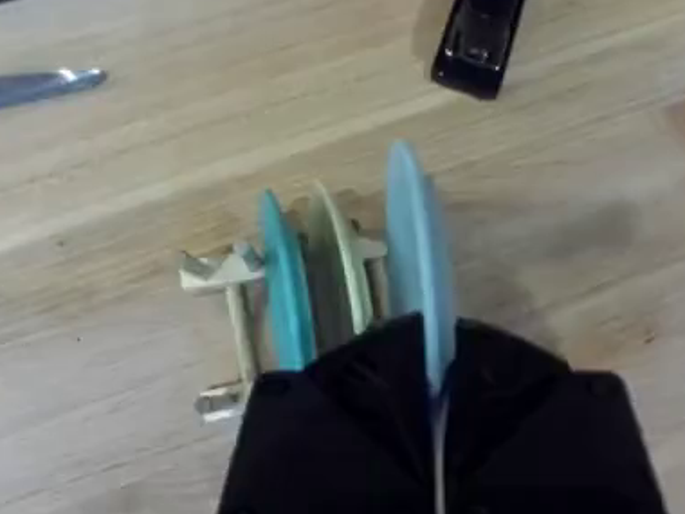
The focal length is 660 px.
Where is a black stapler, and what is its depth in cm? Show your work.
Position in the image: (469, 67)
Edge pixels: (449, 15), (514, 36)
Span in the image = sqrt((514 - 449)^2 + (36 - 15)^2) = 68 px
Physical span: about 3.9 cm
Depth = focal length * physical span / span in the image = 660 * 3.9 / 68 = 37.9 cm
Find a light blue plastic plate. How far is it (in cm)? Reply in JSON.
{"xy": [289, 300], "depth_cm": 23.8}
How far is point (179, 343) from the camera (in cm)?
35.0
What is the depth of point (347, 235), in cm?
24.9
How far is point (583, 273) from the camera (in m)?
0.383
